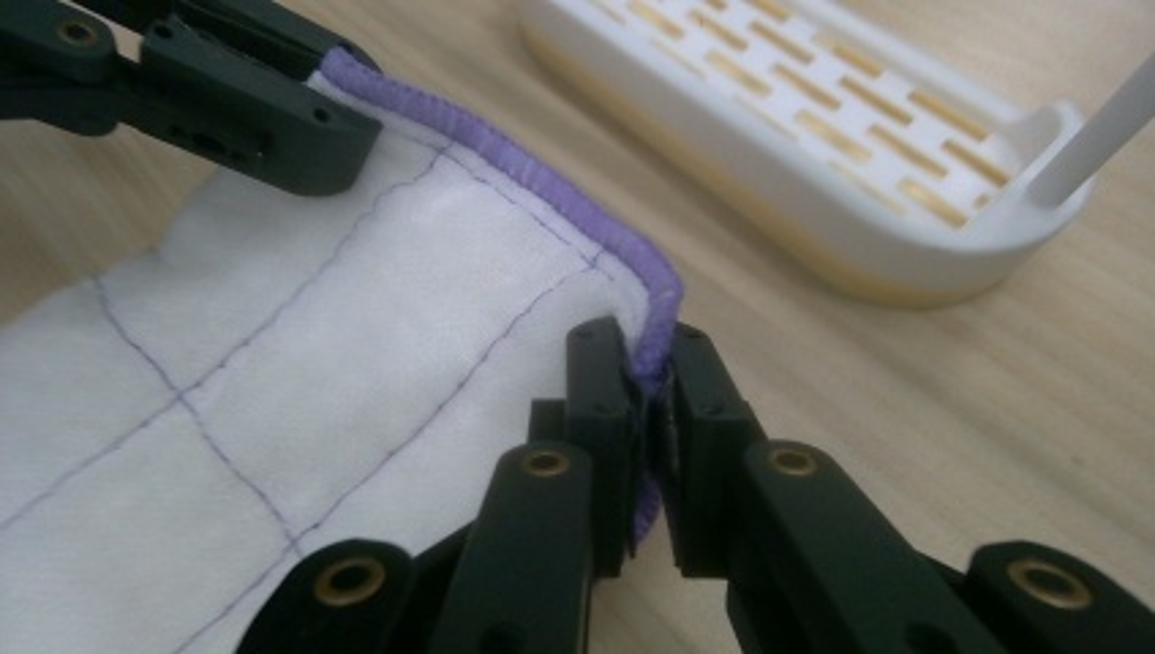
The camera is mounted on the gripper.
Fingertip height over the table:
0.024 m
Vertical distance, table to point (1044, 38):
0.000 m
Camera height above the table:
0.128 m
